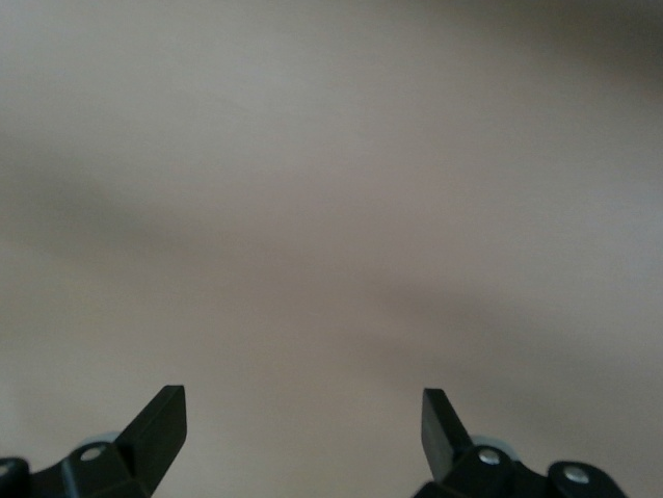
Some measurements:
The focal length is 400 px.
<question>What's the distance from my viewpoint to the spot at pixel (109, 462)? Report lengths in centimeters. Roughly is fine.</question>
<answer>Approx. 11 centimeters.</answer>
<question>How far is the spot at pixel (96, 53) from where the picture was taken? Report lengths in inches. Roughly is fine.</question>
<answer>Approx. 20 inches.</answer>
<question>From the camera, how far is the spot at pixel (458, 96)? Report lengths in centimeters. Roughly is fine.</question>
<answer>Approx. 47 centimeters.</answer>
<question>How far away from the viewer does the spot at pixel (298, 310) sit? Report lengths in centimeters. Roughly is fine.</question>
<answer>Approx. 54 centimeters.</answer>
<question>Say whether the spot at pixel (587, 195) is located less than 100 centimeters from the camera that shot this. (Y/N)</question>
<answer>Y.</answer>
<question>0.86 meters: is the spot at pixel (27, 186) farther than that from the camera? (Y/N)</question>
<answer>N.</answer>
